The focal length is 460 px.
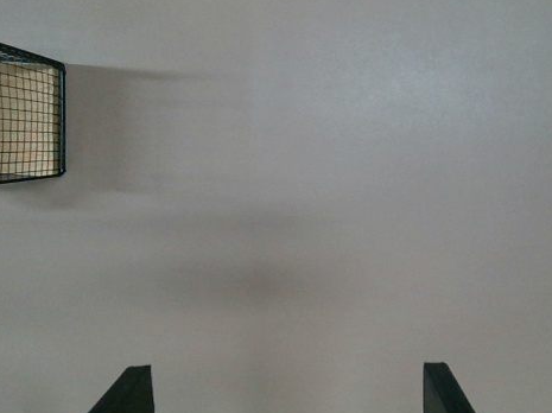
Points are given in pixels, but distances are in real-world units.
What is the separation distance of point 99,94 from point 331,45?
1.093 feet

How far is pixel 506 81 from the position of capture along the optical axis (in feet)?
1.951

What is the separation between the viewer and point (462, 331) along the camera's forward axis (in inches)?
25.68

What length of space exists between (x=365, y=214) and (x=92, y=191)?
0.396 metres

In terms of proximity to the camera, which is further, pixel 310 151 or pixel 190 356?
pixel 190 356

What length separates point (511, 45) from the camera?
23.13 inches

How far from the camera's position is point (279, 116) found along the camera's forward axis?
0.641 meters

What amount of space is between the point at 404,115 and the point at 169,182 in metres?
0.345

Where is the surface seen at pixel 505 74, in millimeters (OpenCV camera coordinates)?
(311, -180, 594)

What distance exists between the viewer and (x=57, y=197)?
0.699 metres

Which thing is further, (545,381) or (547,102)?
(545,381)

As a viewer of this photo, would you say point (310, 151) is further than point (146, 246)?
No

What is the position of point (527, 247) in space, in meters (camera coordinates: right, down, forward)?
(0.358, 0.059, 0.623)

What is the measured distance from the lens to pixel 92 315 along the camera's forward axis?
720 mm

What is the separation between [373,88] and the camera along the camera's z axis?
0.619 meters

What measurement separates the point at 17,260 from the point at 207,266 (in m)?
0.288

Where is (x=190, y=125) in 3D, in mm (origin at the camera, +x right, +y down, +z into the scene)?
(-119, -115, 659)

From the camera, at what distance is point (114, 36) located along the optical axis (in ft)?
2.145

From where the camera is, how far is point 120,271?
0.704 meters

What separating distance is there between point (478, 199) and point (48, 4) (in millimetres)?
658

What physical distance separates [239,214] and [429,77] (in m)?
0.326
